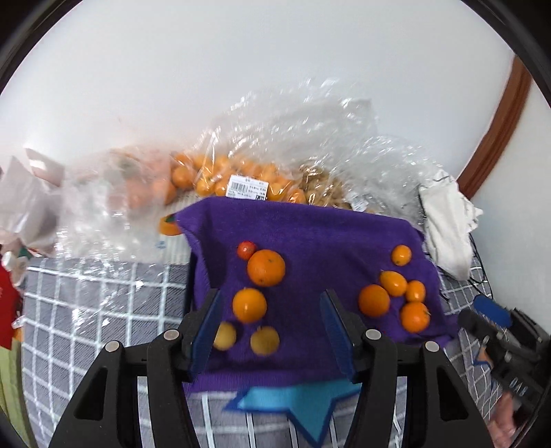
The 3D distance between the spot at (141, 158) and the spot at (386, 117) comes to 43.6cm.
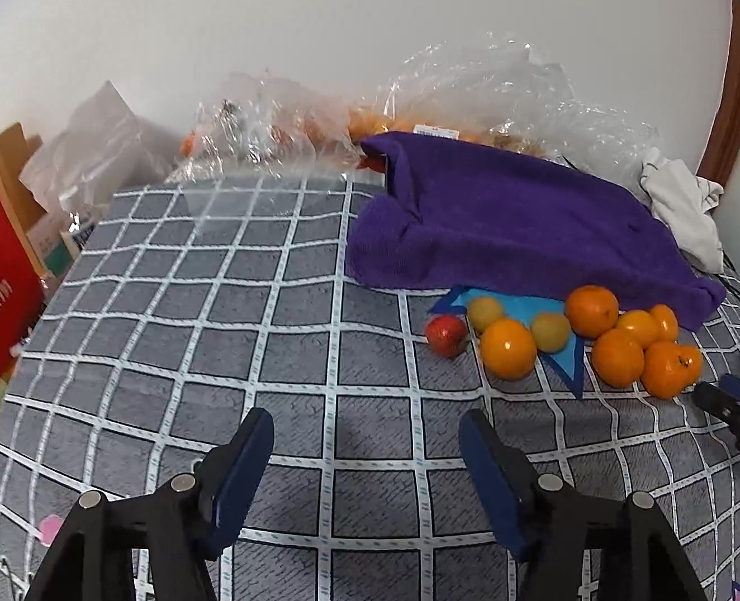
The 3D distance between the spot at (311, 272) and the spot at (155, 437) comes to 14.2cm.
